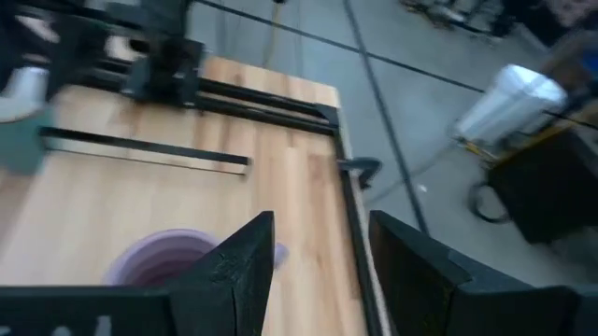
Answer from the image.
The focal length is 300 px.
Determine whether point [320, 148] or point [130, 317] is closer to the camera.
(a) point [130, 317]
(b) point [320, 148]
(a) point [130, 317]
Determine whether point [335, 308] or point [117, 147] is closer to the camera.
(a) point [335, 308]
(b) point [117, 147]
(b) point [117, 147]
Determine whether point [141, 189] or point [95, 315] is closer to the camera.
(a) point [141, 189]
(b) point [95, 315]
(b) point [95, 315]
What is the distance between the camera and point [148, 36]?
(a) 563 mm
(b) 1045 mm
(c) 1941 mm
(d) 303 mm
(d) 303 mm
